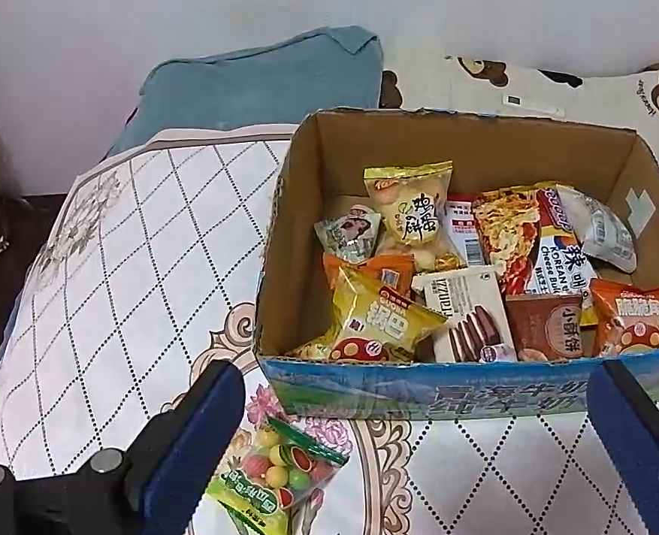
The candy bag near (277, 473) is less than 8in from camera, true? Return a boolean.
false
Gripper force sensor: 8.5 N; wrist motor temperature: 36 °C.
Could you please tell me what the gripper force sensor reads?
The gripper force sensor reads 8.5 N.
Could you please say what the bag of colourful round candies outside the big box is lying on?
On the white patterned cover
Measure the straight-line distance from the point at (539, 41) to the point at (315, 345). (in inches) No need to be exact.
45in
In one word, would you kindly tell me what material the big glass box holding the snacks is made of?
Cardboard
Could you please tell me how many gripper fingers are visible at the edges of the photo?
Two gripper fingers
